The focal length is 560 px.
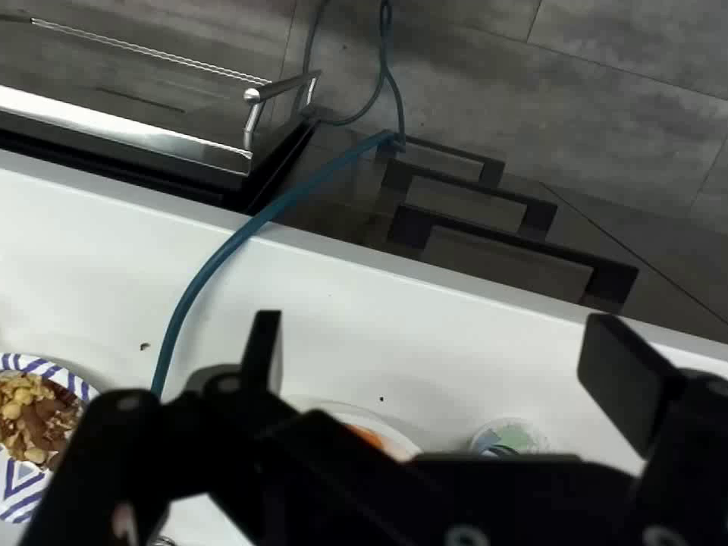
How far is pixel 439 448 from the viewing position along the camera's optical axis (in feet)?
1.375

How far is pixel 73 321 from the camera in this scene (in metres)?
0.382

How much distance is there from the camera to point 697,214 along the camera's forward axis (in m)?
1.591

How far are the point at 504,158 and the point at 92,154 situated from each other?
1309 mm

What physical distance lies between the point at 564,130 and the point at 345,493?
1.577 m

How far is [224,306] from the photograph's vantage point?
1.239 feet

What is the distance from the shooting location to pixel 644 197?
1575 millimetres

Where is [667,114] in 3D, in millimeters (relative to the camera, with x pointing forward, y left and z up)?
(1491, -776, 408)

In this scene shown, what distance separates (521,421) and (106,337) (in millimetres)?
304

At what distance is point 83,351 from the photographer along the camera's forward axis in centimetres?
39.1

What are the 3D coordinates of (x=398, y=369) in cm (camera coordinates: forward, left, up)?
(39.5, -2.4, -6.8)

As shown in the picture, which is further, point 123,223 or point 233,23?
point 233,23

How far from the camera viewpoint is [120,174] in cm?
38.7

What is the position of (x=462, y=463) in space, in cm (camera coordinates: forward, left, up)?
(9.7, -1.7, -3.3)

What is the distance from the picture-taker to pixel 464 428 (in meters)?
0.412

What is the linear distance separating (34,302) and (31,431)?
0.111m

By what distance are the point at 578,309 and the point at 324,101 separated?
120.8cm

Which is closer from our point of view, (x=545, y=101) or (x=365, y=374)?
(x=365, y=374)

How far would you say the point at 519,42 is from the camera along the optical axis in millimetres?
1428

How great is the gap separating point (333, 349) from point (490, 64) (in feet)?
4.126

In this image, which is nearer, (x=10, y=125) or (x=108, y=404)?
(x=108, y=404)

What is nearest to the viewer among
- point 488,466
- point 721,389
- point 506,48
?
point 488,466

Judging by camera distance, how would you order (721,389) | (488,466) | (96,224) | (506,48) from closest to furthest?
(488,466) < (721,389) < (96,224) < (506,48)
